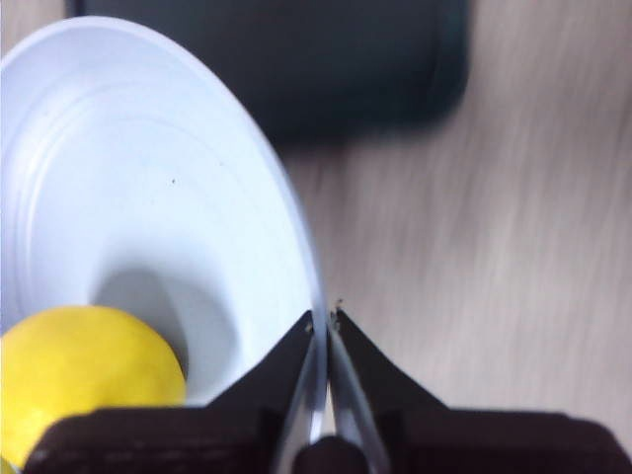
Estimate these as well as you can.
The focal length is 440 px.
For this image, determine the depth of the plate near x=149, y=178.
6.9 in
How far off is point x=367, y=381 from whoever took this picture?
3.5 in
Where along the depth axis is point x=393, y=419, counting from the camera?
2.5 in
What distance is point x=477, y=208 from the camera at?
7.8 in
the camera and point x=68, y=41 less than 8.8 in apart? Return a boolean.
True
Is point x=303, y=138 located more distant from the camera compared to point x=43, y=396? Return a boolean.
True
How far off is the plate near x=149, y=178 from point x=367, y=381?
5.0 in
